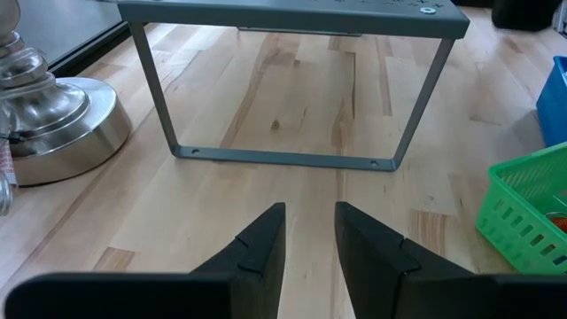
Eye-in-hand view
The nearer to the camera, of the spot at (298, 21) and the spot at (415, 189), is the spot at (298, 21).
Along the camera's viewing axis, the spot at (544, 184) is 0.23 m out.
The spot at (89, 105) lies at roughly 0.27 m from the camera.
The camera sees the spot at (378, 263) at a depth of 0.07 m.
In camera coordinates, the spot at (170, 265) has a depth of 0.20 m.
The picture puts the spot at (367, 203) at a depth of 0.24 m.
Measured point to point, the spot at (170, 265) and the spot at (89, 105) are 0.17 m apart.
